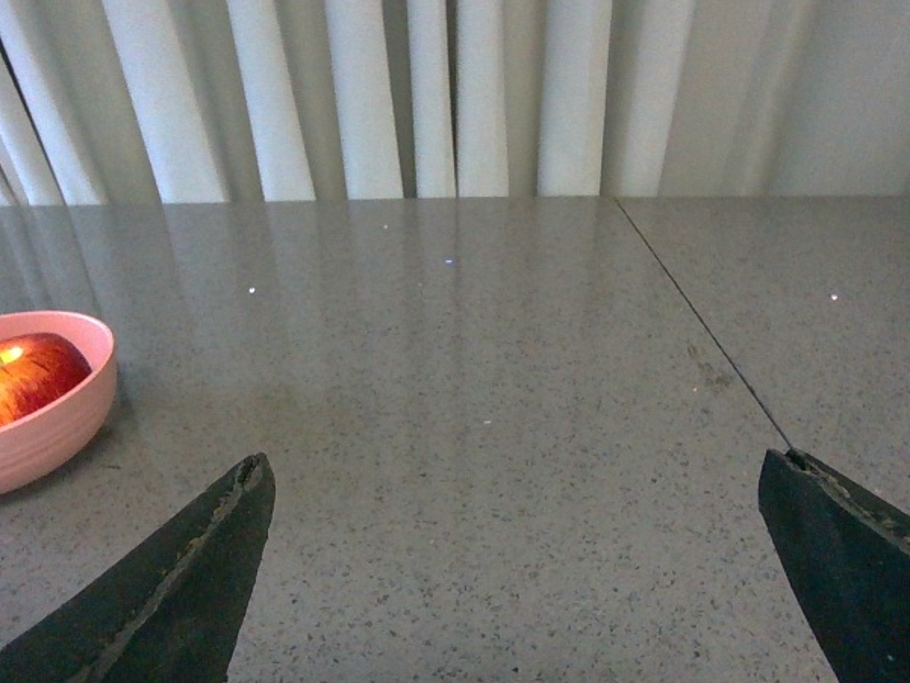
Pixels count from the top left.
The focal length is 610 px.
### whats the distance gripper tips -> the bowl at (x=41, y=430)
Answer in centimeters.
approx. 26.8 centimeters

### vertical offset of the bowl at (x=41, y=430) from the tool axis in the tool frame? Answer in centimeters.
down by 11.0 centimeters

